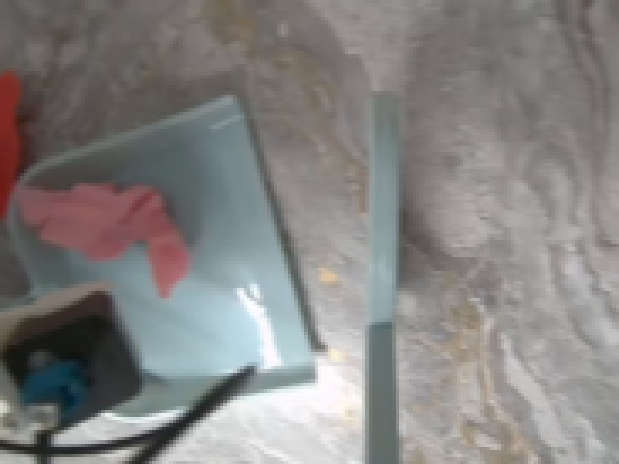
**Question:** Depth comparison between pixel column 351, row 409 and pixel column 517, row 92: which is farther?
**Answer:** Pixel column 351, row 409

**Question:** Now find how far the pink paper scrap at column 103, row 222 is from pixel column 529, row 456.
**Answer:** 243 mm

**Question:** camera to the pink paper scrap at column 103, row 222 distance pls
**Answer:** 245 mm

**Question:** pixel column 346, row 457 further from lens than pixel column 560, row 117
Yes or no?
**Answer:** Yes

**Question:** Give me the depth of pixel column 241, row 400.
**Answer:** 263 mm

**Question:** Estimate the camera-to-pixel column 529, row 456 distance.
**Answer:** 240 mm

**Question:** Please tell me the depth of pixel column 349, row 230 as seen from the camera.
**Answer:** 240 mm

